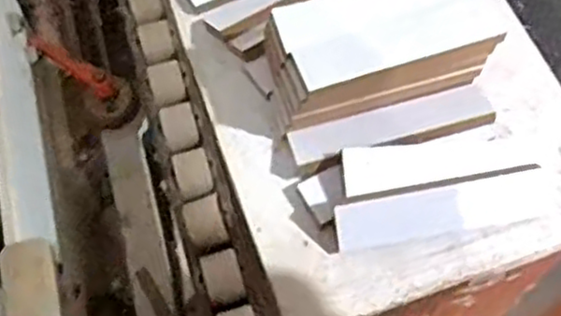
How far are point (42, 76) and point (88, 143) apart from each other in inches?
3.08

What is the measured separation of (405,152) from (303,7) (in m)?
0.16

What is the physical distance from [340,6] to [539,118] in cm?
23.4

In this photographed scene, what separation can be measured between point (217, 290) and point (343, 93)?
240 millimetres

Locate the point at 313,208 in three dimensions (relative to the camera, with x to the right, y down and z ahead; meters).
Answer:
(0.030, 0.046, 0.658)

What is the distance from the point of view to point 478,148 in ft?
2.21

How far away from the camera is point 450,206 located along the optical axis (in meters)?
0.64

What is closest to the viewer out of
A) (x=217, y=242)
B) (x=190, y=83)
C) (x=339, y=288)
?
(x=217, y=242)

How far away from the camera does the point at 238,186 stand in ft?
2.25

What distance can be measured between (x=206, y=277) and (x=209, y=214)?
0.153 feet

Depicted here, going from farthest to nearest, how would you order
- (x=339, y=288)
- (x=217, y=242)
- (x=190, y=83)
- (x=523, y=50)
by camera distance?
(x=523, y=50), (x=339, y=288), (x=190, y=83), (x=217, y=242)

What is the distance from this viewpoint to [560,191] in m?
0.68

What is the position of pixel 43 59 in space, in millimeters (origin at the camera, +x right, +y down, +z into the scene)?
(-229, -95, 714)

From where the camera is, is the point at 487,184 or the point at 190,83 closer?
the point at 190,83

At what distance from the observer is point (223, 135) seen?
70.2cm

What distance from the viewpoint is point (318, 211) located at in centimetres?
65.7

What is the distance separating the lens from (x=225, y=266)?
1.602ft

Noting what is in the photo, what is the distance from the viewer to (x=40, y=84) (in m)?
0.71

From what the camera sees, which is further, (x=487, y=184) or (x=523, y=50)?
(x=523, y=50)

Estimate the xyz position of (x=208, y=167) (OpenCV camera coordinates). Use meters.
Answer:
(-0.052, 0.007, 0.529)

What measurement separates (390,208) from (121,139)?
0.931 ft

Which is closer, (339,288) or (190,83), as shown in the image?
(190,83)

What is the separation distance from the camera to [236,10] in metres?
0.77
